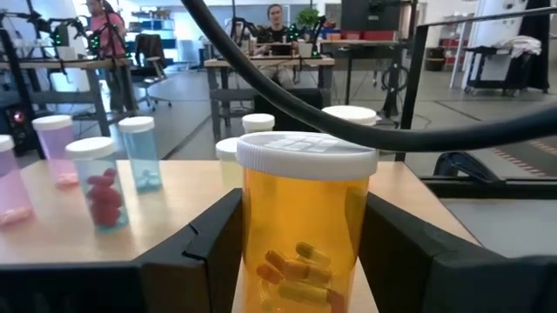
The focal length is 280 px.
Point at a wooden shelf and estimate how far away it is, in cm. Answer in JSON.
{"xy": [165, 196], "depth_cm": 24.5}
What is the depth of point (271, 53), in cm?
283.2
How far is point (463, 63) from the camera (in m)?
4.904
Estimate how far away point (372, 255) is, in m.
0.085
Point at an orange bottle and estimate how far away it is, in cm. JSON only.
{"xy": [304, 235], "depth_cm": 7.9}
